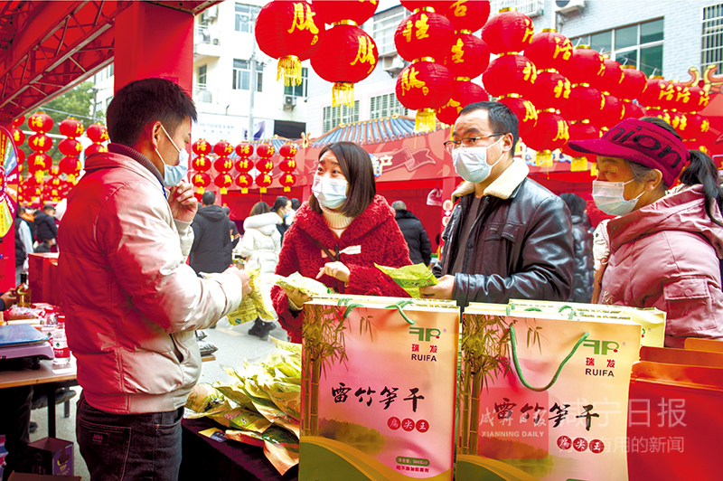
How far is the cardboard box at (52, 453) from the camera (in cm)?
241.0
